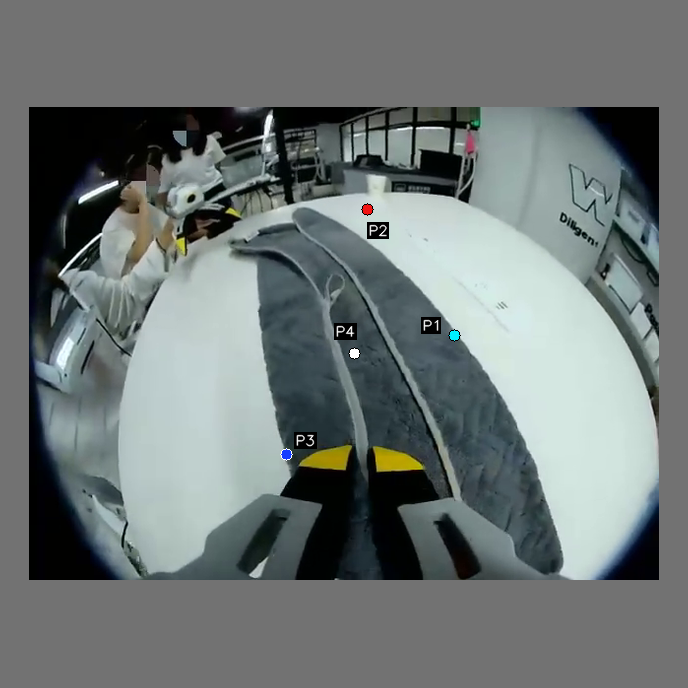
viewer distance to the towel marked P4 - 7.6 in.
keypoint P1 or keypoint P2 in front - Keypoint P1.
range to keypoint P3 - 5.5 in.
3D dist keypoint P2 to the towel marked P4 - 20.0 in.
